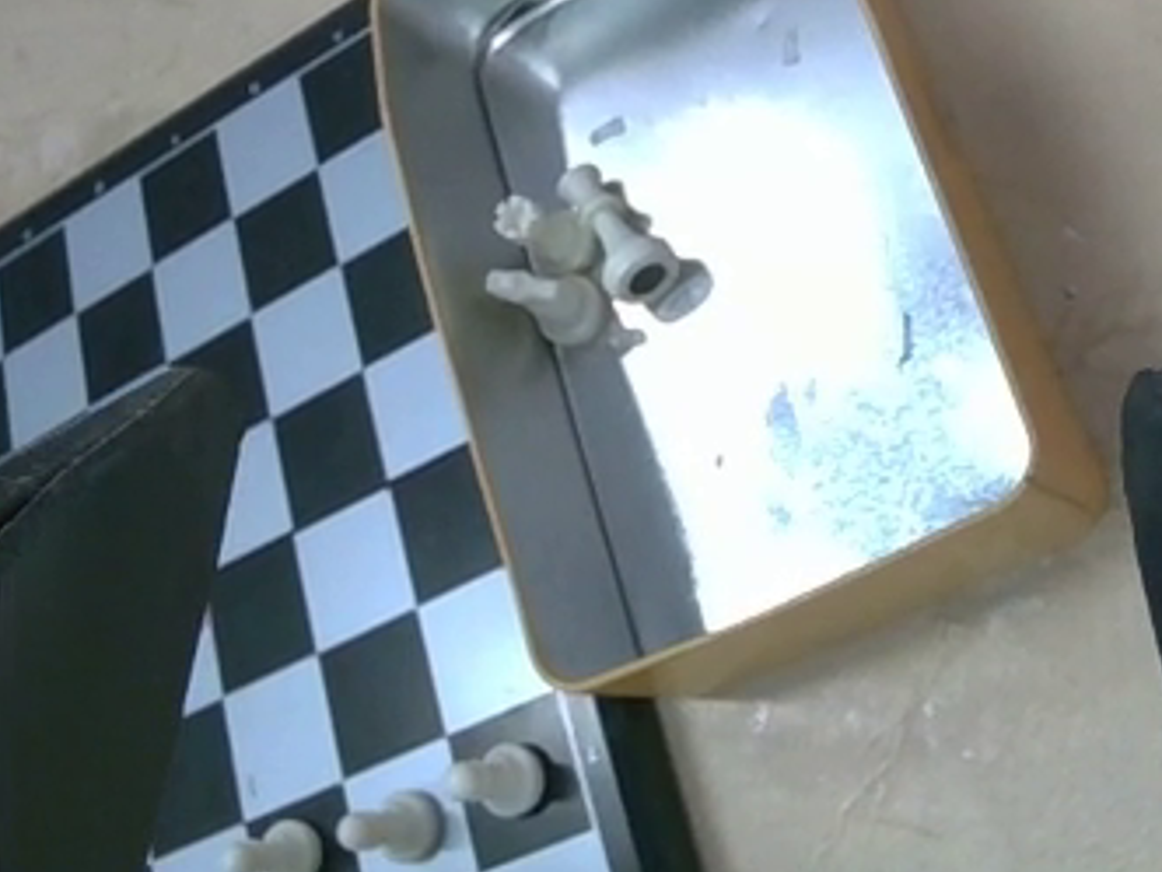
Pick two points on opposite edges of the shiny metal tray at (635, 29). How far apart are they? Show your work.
Physical size ~ 12.0 cm
Edges: (449, 351), (919, 133)
Size in the image = sqrt((919 - 449)**2 + (351 - 133)**2) = 518 px
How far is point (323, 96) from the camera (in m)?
0.429
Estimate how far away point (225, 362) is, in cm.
41.8
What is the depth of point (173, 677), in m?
0.132
